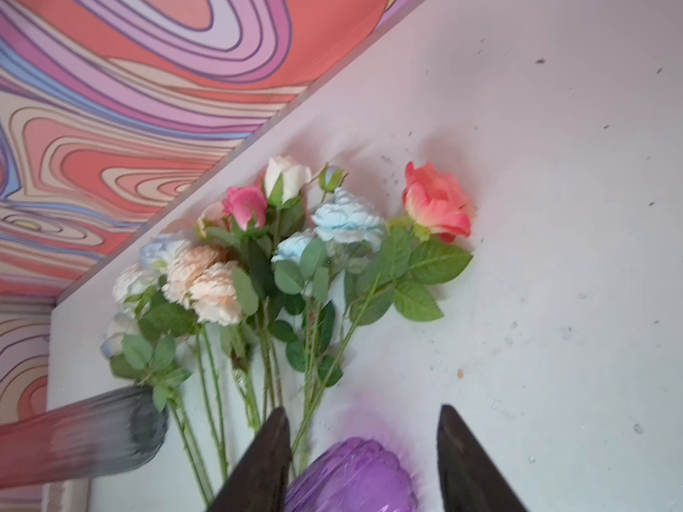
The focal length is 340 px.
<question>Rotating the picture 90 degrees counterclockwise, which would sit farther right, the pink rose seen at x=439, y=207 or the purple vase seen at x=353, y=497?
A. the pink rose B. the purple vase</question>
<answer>B.</answer>
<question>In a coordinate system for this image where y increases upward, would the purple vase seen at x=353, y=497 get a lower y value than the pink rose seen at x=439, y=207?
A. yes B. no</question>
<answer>A.</answer>
